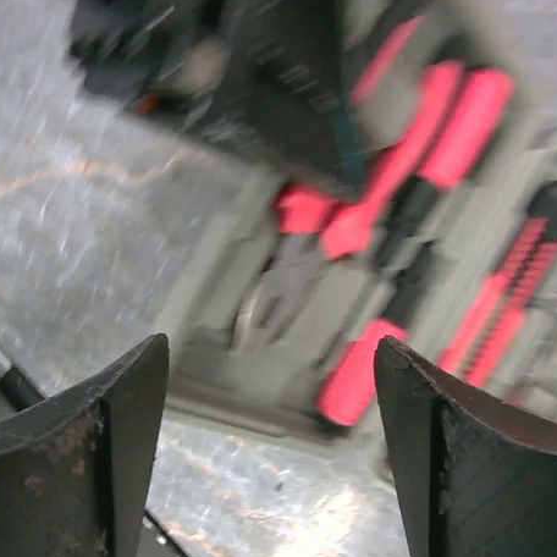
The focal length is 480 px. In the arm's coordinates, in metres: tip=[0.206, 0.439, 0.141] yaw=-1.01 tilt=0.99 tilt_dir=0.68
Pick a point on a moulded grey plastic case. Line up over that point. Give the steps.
Moulded grey plastic case: at (243, 380)
Where the gripper would land: (294, 344)
Gap right in the image ≈ -0.021 m
Gap up in the image ≈ -0.015 m
Image right, in the arm's axes = (cos(yaw), sin(yaw)) = (cos(-1.01), sin(-1.01)) = (0.532, -0.847)
Image up, in the arm's axes = (-sin(yaw), cos(yaw)) = (0.847, 0.532)
Move = gap right × image right + gap up × image up = -0.021 × (0.532, -0.847) + (-0.015) × (0.847, 0.532) = (-0.024, 0.010) m
Target = tip + move = (0.206, 0.439) + (-0.024, 0.010) = (0.182, 0.449) m
Length of the move = √((-0.024)² + 0.010²) = 0.026 m
Lined up already (within 0.02 m)? 0.026 ≥ 0.02, so no
